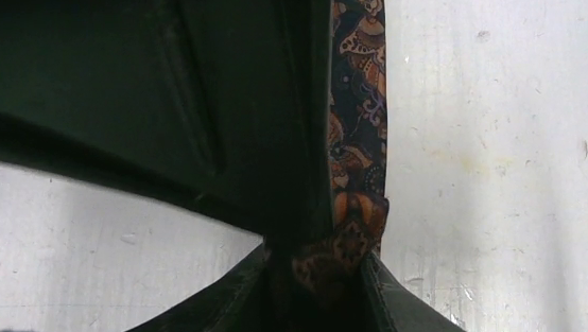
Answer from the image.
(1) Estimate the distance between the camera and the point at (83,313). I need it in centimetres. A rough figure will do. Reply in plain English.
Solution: 15 centimeters.
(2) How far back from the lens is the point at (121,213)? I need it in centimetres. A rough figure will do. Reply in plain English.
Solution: About 16 centimeters from the camera.
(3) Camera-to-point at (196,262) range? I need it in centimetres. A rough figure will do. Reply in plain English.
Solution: I'd estimate 15 centimeters.
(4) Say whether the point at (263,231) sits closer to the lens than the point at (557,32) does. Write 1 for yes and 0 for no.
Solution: 1
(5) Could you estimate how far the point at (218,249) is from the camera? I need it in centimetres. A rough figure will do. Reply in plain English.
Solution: Depth: 16 centimeters.
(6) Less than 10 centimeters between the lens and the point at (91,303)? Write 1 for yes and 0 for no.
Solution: 0
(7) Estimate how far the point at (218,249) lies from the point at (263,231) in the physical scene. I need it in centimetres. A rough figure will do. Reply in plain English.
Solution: It's about 6 centimeters.
